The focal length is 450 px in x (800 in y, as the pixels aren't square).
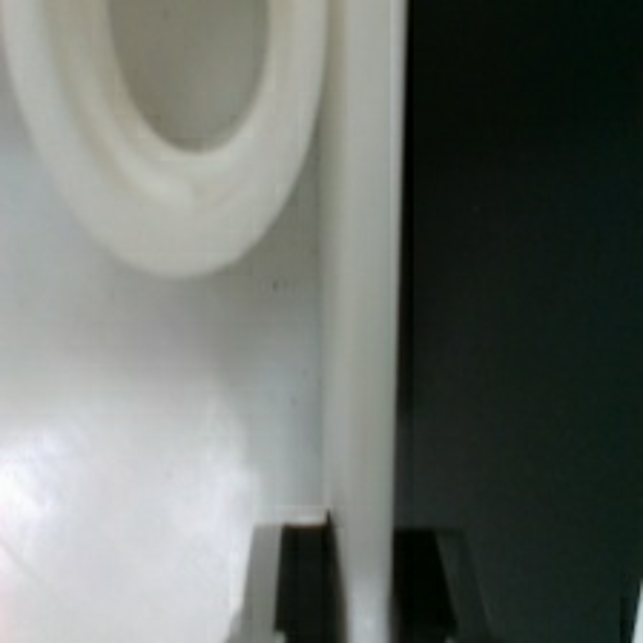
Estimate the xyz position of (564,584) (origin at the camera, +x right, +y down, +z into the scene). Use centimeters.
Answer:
(6.1, 3.8, 11.6)

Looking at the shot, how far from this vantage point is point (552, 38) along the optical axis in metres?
0.088

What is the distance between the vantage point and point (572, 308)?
10.1cm

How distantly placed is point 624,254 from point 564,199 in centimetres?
1.8

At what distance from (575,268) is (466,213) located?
2.7 centimetres

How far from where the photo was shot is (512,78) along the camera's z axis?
0.089 meters

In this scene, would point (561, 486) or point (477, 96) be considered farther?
point (561, 486)

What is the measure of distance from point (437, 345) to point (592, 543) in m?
0.055

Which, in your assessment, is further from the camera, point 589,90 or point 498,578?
point 498,578

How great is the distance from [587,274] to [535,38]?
32 millimetres

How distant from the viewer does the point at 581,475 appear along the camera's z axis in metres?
0.110

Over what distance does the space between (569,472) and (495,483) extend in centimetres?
1.9

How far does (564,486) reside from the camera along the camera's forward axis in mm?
110

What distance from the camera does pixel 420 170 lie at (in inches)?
3.51

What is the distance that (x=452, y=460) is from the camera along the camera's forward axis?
103mm

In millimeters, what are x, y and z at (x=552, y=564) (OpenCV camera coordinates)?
(57, 35, 114)

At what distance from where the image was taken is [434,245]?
9.3 cm

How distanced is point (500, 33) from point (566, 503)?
0.066 meters

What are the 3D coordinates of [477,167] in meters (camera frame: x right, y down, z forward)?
(0.030, -0.017, 0.091)

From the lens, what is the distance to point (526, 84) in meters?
0.089

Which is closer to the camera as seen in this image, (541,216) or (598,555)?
(541,216)
